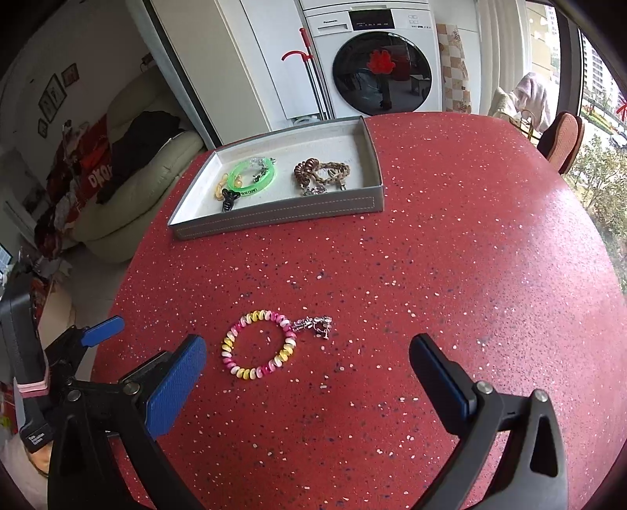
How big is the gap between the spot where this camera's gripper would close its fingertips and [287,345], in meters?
0.07

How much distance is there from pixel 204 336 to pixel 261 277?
0.09m

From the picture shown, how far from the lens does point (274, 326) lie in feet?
0.69

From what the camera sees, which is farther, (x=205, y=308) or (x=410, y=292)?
(x=205, y=308)

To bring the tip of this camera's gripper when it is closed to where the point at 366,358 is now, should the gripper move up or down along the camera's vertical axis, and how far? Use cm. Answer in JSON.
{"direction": "down", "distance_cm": 3.4}

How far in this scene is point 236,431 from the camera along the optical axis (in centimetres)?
16.3

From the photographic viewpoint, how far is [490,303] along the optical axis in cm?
16.5

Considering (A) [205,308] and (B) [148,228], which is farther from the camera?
(B) [148,228]

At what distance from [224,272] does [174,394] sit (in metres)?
0.20

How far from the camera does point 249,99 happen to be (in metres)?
0.80

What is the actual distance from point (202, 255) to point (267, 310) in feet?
0.44

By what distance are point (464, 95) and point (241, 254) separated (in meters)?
1.39

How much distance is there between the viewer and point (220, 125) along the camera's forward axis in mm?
918

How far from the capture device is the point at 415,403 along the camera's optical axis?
14.5 centimetres

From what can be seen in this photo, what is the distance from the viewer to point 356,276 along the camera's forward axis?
219 millimetres

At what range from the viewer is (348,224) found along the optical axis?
0.26 metres

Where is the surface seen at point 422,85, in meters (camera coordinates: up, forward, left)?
(0.908, 0.841, -0.576)

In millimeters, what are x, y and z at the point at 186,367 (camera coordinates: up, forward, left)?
(-42, 86, 51)

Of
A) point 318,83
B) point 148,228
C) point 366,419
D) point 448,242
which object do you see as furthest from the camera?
point 318,83

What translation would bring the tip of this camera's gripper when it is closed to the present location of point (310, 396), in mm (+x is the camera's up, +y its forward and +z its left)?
(-64, 40, -1)

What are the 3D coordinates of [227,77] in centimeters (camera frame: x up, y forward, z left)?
(77.4, 71.3, 32.2)

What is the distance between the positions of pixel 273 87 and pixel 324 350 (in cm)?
128.9

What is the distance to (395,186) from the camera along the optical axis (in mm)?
273

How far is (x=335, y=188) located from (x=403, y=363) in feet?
0.71

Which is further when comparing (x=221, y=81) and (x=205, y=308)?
(x=221, y=81)

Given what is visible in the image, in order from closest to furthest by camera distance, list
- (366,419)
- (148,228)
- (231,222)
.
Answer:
1. (366,419)
2. (231,222)
3. (148,228)

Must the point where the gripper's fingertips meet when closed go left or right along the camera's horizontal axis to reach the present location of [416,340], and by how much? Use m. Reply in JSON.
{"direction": "right", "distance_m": 0.049}
